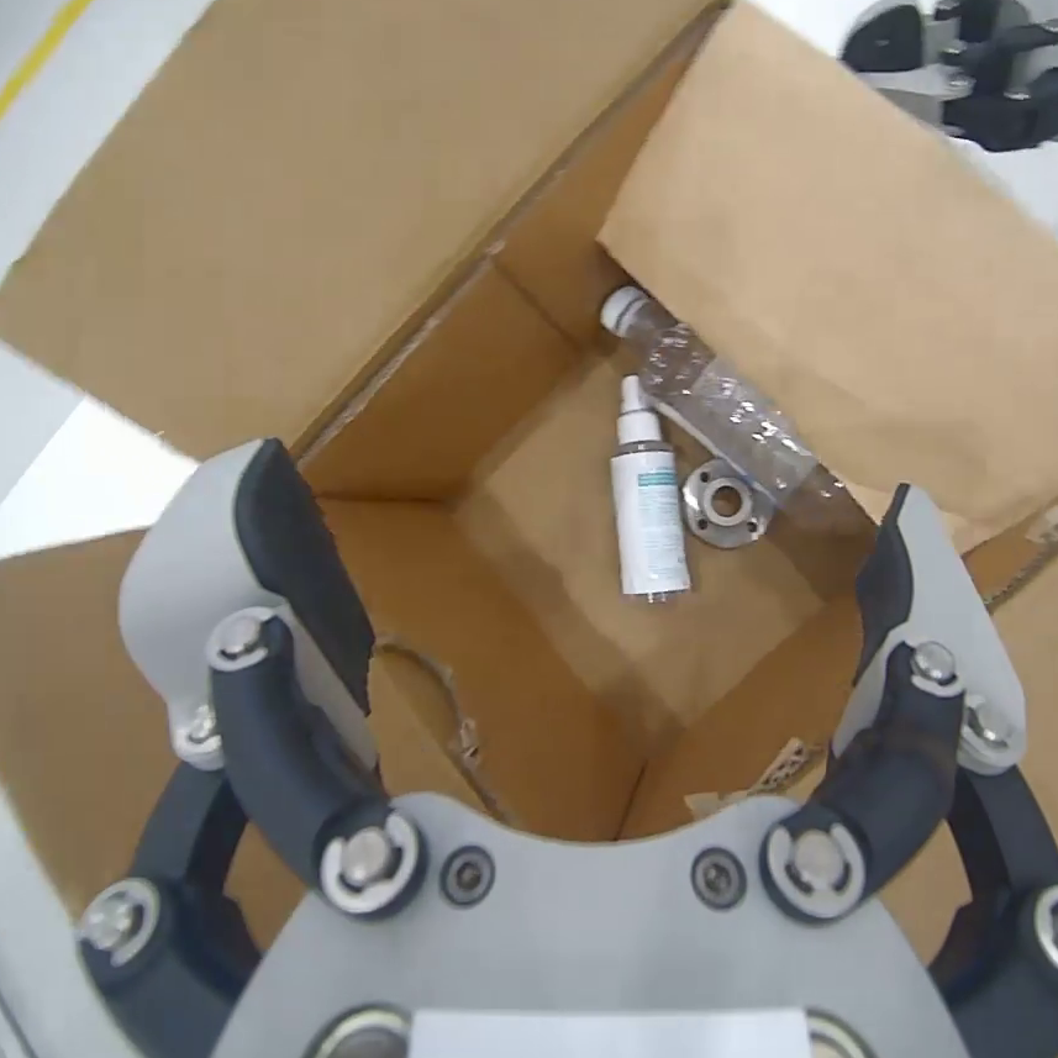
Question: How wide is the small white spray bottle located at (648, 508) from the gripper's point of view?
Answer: Around 4.0 cm across.

